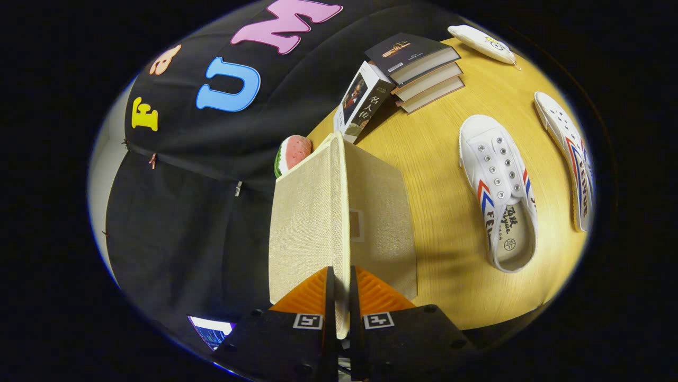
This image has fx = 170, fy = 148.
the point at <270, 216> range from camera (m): 1.14
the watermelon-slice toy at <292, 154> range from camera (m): 0.59
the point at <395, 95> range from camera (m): 0.31
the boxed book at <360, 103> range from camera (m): 0.33
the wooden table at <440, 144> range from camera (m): 0.28
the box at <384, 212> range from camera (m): 0.23
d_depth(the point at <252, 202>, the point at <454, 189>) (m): 0.87
